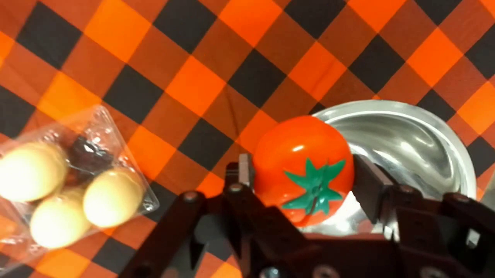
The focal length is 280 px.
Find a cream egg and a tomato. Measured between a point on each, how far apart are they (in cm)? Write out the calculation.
Cream egg: at (33, 164), depth ≈ 22.1 cm
Tomato: at (303, 164), depth ≈ 14.3 cm
Difference across the image ≈ 19.4 cm
Depth difference = 22.1 - 14.3 = 7.8 cm
Total distance = √(difference across the image² + depth difference²) = √(19.4² + 7.8²) = 20.9 cm
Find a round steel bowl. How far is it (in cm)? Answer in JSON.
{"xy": [392, 132], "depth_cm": 24.4}
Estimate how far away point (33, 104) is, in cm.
25.4
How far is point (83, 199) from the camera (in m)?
0.251
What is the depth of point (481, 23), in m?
0.267
